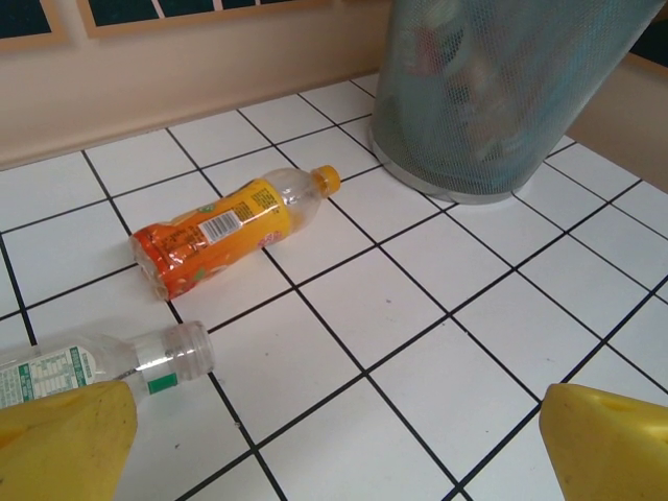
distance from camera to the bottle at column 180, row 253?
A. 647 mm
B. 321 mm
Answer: B
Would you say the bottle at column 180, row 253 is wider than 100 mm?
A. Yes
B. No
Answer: B
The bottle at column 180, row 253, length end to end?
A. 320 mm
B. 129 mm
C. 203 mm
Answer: C
